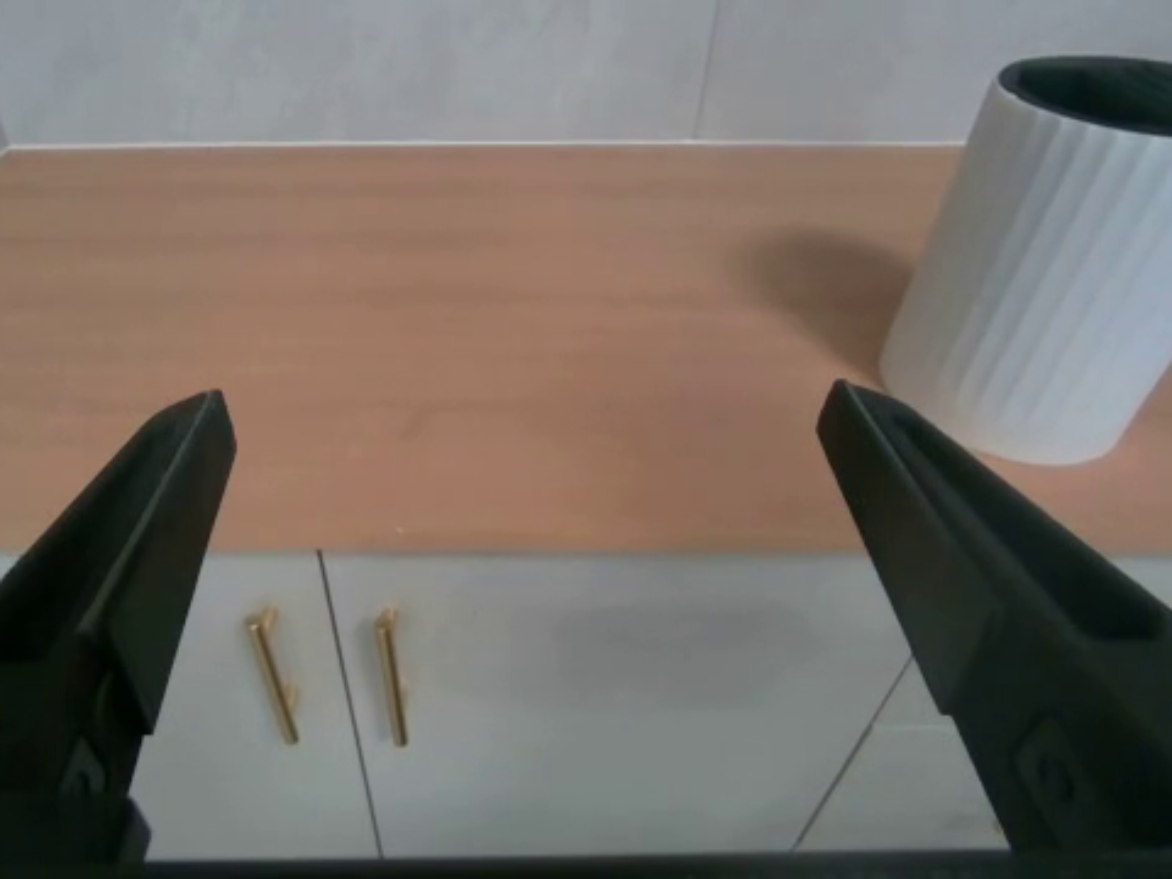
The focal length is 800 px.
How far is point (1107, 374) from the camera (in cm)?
45.3
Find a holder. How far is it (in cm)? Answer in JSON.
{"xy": [1063, 245], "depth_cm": 42.0}
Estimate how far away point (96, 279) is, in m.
0.67
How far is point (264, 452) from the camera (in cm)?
49.7
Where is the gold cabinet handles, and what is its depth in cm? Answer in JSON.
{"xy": [277, 684], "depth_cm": 52.8}
